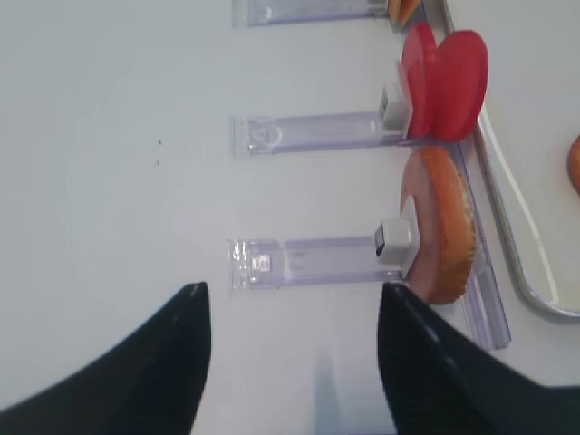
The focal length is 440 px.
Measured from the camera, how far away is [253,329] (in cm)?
30.2

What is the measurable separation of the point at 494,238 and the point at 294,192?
15.1 centimetres

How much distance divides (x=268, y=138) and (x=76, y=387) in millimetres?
316

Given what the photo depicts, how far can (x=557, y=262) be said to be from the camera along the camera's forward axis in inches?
12.44

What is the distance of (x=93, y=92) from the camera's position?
0.408m

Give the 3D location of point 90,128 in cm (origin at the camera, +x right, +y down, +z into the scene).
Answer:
(-17.5, -6.0, 38.9)

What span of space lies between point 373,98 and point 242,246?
175 millimetres

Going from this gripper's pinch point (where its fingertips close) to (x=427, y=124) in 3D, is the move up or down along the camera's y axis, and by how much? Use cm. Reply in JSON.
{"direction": "up", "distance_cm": 8.0}

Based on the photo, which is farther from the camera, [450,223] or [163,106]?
[163,106]

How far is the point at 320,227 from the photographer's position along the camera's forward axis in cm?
33.5

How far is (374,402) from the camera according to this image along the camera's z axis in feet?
0.912

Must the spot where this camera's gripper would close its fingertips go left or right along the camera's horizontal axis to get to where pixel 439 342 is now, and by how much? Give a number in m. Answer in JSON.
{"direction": "right", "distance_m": 0.028}

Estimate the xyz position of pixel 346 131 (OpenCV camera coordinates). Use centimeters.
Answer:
(4.7, -5.5, 37.4)

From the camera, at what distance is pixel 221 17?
446 mm

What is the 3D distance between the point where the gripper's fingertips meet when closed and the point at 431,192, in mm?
146

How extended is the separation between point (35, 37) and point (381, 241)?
1.302 feet

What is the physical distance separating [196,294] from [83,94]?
363mm

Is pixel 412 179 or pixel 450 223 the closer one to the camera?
pixel 450 223

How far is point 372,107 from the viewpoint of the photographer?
0.385 meters

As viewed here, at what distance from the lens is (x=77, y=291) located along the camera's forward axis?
1.052ft

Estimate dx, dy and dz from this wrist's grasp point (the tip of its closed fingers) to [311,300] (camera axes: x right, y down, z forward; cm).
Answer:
(1.3, 4.4, 18.8)

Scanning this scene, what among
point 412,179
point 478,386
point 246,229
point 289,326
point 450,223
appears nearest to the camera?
point 478,386

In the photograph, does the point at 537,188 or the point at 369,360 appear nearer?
the point at 369,360

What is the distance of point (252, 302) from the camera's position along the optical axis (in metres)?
0.311

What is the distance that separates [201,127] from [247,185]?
7.2cm

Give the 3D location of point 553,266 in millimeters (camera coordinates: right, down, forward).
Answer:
(184, 49, 315)

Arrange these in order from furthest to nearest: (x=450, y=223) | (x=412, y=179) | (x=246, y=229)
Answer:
(x=246, y=229) > (x=412, y=179) > (x=450, y=223)
